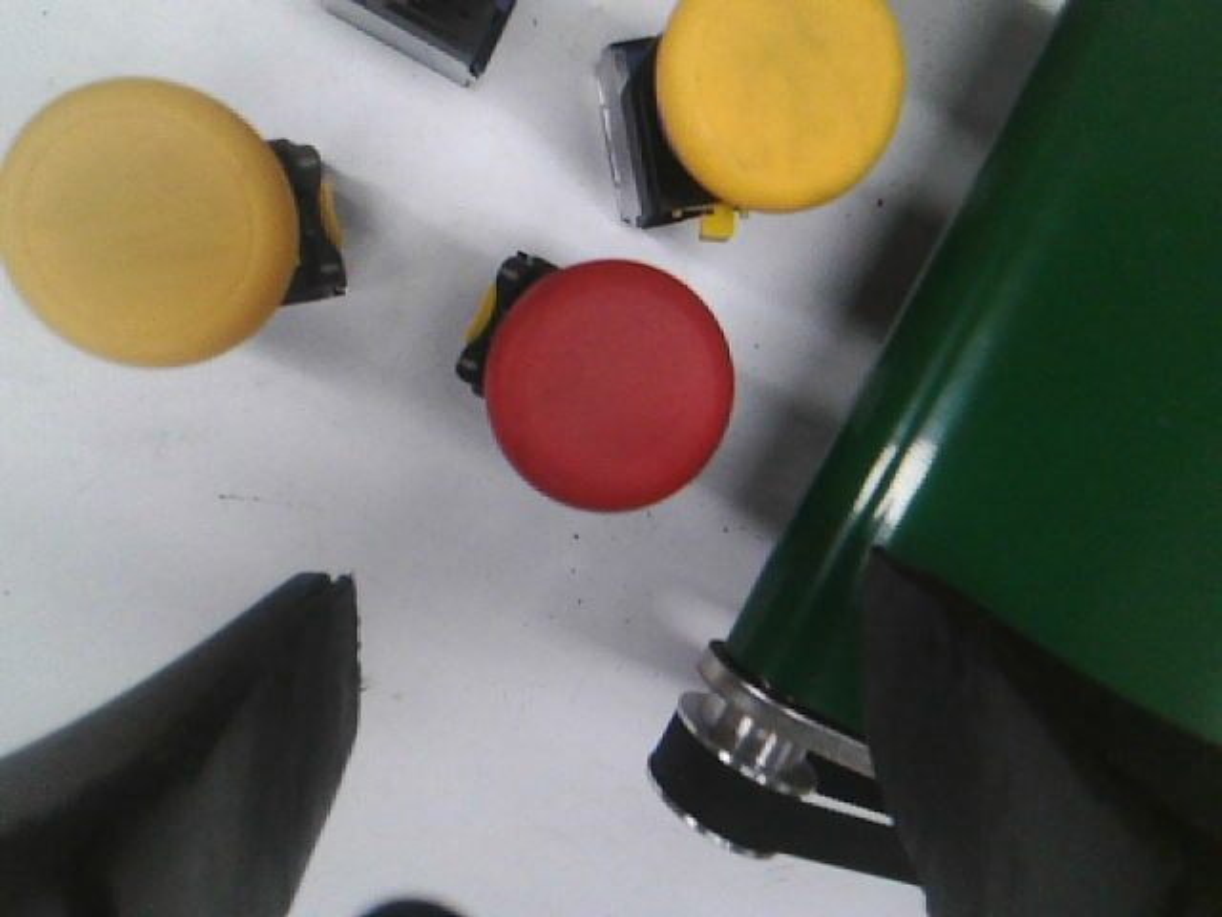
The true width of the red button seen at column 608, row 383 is 3.8 centimetres.
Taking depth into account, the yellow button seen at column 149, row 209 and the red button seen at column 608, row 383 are 6.6 centimetres apart.
